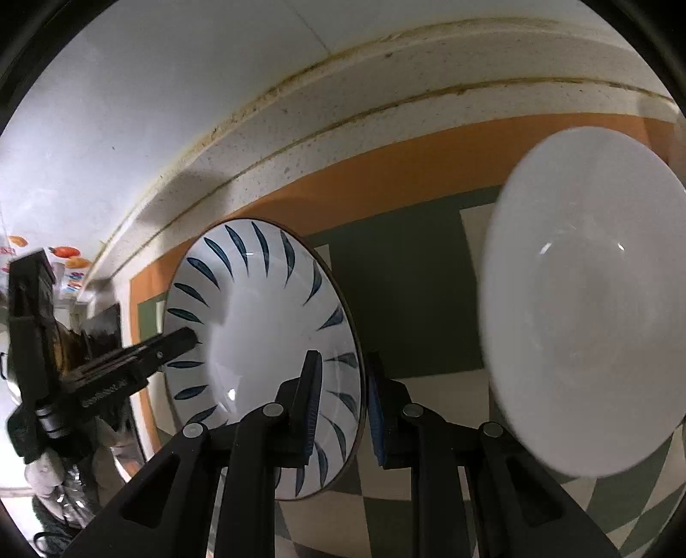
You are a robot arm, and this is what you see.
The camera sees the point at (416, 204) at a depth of 5 inches.
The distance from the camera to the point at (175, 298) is 7 inches.
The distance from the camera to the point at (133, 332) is 11 inches.
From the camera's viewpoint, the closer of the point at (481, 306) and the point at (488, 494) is the point at (488, 494).
